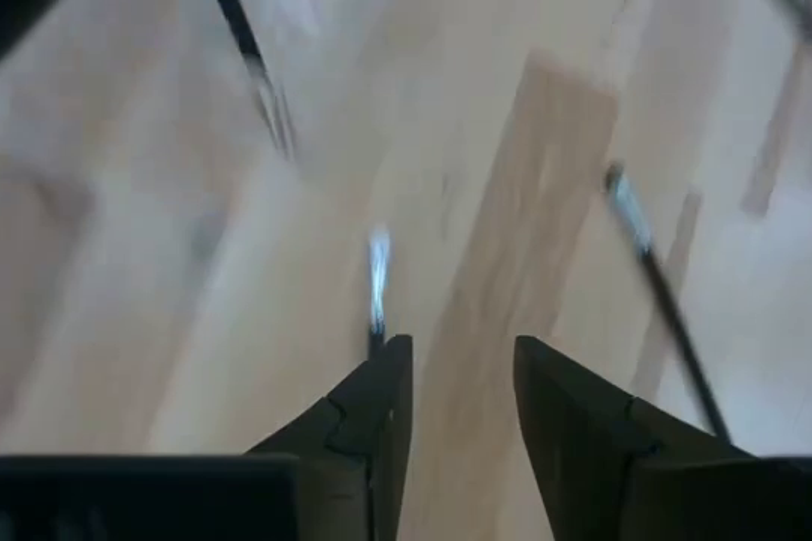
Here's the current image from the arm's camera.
Q: Determine whether the dark-handled brush seen at (618, 185) is within 6 centimeters of the end-effector fingertips.
A: no
